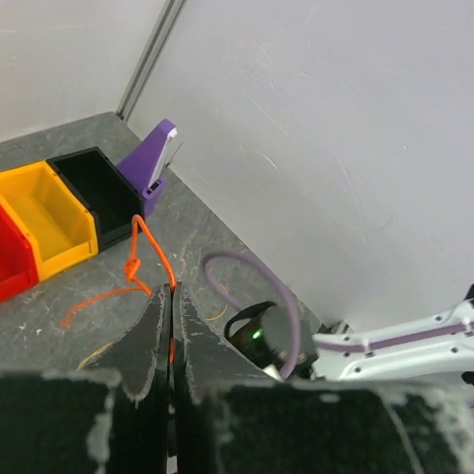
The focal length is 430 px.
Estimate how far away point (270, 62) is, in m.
0.830
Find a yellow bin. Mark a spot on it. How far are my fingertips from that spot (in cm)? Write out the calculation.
Where the fingertips would meet: at (171, 293), depth ≈ 14.9 cm
Yellow bin: at (52, 219), depth ≈ 76.1 cm
Forward = object depth − fingertip depth = 76.1 − 14.9 = 61.2 cm
Right of the fingertips ≈ -22.1 cm
Down from the fingertips ≈ -5.1 cm
Total distance = √(forward² + right² + down²) = √(61.2² + (-22.1)² + (-5.1)²) = 65.3 cm
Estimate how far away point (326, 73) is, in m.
0.779
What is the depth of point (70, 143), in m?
0.912
